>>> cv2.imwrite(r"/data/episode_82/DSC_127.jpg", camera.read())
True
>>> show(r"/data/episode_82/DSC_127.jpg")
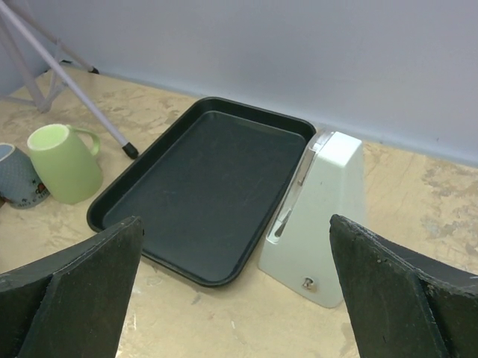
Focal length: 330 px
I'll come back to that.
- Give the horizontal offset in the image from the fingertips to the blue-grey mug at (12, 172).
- left 317 mm
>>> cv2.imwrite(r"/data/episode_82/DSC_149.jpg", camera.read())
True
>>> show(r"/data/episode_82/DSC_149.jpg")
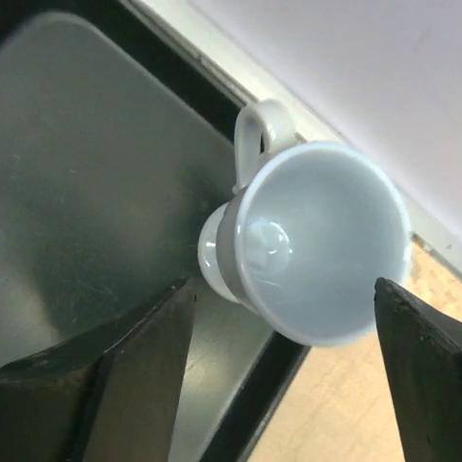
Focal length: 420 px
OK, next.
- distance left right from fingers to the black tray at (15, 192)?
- left 134 mm
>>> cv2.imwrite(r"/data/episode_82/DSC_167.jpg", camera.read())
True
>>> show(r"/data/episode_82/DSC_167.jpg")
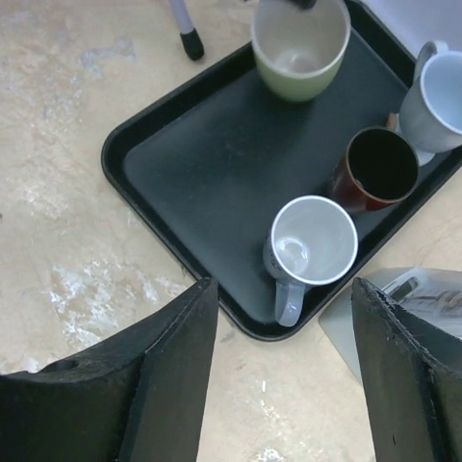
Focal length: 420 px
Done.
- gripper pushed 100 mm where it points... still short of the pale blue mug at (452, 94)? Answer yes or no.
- yes
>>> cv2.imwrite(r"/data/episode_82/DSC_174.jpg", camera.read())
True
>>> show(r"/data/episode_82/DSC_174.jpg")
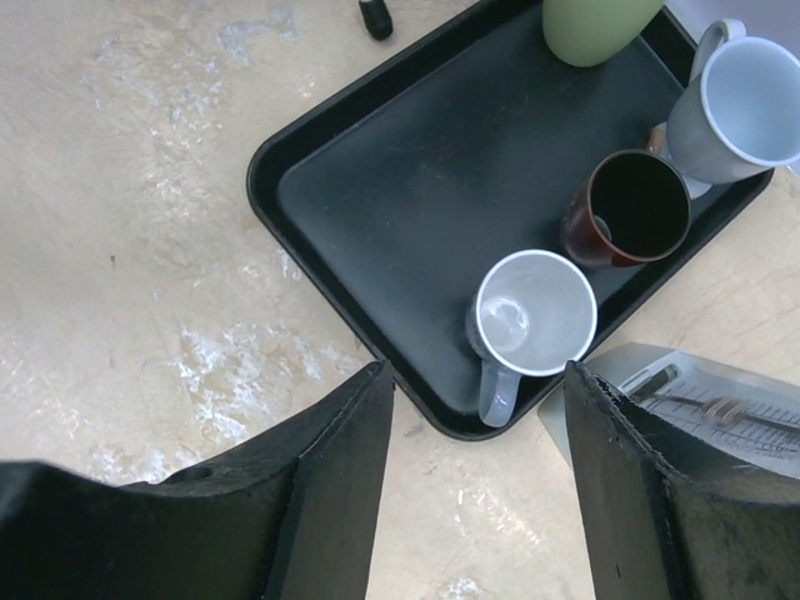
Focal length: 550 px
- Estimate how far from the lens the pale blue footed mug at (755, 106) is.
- around 368 mm
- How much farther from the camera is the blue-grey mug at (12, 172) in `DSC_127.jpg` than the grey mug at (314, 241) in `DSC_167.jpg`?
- 76 mm
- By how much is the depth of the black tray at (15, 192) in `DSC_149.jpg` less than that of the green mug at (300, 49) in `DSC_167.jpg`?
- 205 mm
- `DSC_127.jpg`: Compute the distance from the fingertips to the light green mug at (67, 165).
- around 394 mm
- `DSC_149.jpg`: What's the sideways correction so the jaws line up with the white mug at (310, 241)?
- right 14 mm
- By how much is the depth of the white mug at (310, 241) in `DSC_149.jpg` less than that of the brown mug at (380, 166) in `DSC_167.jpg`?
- 163 mm
